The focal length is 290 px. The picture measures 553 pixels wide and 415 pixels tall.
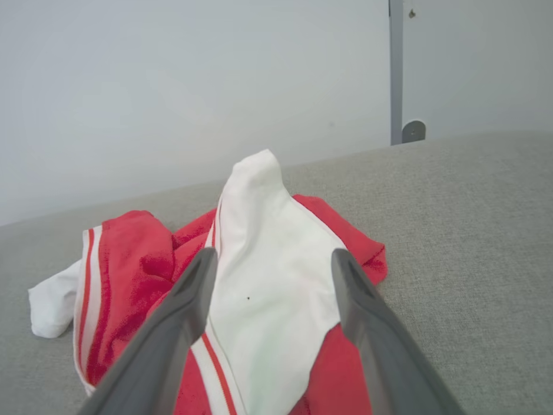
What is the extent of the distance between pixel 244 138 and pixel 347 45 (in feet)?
0.757

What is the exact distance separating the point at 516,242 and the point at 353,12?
38.0cm

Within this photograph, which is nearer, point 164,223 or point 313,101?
point 164,223

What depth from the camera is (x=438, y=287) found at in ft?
0.643

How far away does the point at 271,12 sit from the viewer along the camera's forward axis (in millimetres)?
419

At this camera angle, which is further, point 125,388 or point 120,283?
point 120,283

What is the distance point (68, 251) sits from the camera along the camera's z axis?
13.20 inches

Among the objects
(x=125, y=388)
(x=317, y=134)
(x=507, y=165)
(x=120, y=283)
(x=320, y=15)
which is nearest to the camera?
(x=125, y=388)

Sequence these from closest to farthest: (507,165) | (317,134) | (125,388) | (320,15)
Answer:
(125,388), (507,165), (320,15), (317,134)

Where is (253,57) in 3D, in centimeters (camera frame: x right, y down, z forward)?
(-3.6, -23.8, 45.8)

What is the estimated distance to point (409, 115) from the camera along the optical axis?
56.5cm

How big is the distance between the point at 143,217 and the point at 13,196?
615 mm

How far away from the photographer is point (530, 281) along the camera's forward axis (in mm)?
185

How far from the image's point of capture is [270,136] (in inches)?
21.45

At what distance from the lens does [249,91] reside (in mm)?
492

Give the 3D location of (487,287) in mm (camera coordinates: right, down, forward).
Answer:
(136, 52, 188)

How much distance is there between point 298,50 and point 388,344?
47.4 cm

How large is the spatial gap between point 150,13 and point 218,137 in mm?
215

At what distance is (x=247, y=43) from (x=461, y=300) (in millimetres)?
439

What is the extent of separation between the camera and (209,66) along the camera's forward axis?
46.7cm

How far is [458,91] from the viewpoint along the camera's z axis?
0.543 meters

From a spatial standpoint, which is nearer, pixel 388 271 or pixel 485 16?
pixel 388 271

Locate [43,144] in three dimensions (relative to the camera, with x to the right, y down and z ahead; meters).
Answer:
(-0.455, -0.123, 0.548)
